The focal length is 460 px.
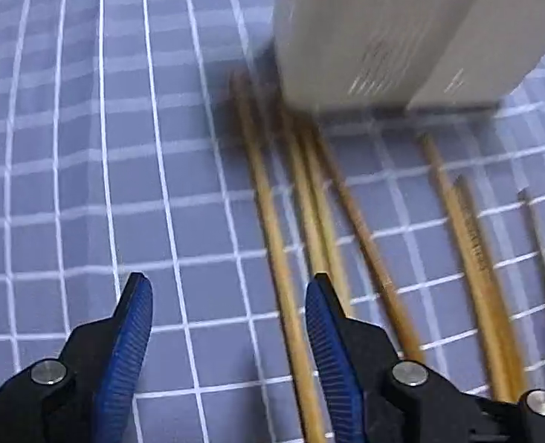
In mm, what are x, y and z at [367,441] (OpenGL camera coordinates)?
(17, -37, -70)

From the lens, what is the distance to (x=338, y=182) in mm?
210

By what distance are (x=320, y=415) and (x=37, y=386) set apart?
13.1cm

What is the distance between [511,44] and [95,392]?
21.1 cm

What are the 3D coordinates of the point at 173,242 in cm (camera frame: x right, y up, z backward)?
(-4.2, -0.9, -19.4)

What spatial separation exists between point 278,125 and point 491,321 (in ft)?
0.460

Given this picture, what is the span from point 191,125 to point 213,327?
9.6 cm

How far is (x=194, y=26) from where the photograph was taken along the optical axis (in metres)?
0.235

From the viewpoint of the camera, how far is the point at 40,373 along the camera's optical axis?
75mm

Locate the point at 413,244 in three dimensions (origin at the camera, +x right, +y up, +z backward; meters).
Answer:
(0.066, -0.012, -0.205)

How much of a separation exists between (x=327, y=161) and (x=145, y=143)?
0.285ft

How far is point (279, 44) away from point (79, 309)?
149mm

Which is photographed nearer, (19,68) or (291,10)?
(291,10)

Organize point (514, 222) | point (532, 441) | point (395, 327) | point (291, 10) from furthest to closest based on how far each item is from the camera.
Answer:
point (514, 222) > point (395, 327) > point (291, 10) > point (532, 441)

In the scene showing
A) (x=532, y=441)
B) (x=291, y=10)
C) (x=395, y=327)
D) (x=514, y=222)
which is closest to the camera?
(x=532, y=441)

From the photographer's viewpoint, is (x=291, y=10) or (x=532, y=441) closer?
(x=532, y=441)

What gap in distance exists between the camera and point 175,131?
21.2cm

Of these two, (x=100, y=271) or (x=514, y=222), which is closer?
(x=100, y=271)

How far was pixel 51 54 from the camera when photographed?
0.725 ft

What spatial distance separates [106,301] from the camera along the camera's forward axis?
0.183 m

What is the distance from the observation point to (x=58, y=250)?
0.187 m

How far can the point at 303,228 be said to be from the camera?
0.203 meters

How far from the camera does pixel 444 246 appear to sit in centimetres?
20.7
